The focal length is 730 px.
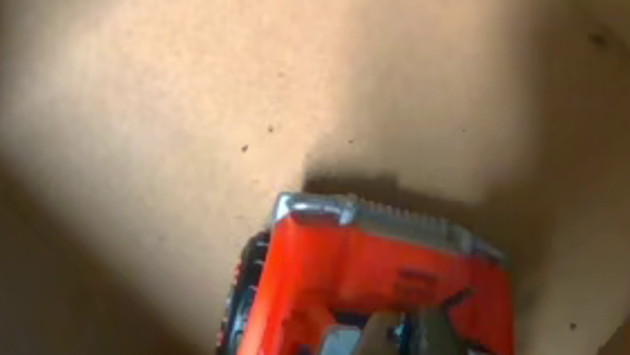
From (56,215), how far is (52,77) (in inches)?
1.28

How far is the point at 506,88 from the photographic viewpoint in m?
0.192

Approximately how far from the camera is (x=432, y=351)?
79 mm

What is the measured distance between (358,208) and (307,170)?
0.112ft

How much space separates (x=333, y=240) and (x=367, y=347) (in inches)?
2.51

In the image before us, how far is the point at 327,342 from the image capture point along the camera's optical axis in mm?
133

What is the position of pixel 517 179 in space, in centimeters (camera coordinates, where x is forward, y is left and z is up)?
(19.3, -5.5, -0.1)

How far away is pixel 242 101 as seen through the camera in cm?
18.3

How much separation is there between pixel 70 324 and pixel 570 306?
0.126 metres

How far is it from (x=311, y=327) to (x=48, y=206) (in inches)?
2.99

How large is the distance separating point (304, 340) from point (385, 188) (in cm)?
6.0

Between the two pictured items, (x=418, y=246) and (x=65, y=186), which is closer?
(x=418, y=246)

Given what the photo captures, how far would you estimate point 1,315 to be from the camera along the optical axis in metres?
0.178

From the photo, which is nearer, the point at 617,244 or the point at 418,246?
the point at 418,246

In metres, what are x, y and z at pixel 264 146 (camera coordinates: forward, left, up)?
(0.184, 0.012, 0.008)

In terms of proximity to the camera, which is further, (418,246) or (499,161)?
(499,161)

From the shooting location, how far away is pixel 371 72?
0.187 meters

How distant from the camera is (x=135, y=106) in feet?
0.591

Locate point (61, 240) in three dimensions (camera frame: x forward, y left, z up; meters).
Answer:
(0.179, 0.058, -0.014)

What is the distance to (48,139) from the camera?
17.8cm

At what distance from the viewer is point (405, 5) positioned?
0.618 ft
